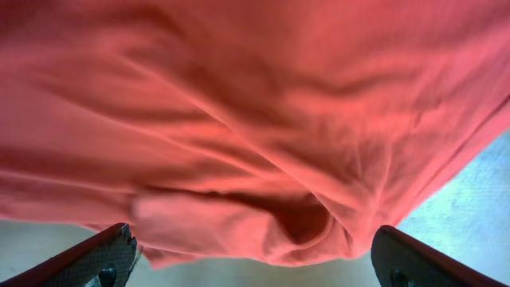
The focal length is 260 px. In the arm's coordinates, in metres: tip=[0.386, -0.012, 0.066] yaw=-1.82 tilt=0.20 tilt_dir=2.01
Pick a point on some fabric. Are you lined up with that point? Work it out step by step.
Fabric: pixel (250, 127)
Where the gripper would land: (273, 135)
Error right in the image ≈ -0.013 m
Error up in the image ≈ 0.004 m
Image right, in the arm's axes = (cos(yaw), sin(yaw)) = (cos(-1.82), sin(-1.82)) = (-0.247, -0.969)
Image up, in the arm's axes = (-sin(yaw), cos(yaw)) = (0.969, -0.247)
Move = error right * image right + error up * image up = -0.013 * (-0.247, -0.969) + 0.004 * (0.969, -0.247) = (0.007, 0.012) m
Goal = tip + move = (0.386, -0.012) + (0.007, 0.012) = (0.393, 0.000) m
Distance to move = sqrt(0.007^2 + 0.012^2) = 0.014 m
Lined up (within 0.02 m)? 0.014 < 0.02, so yes
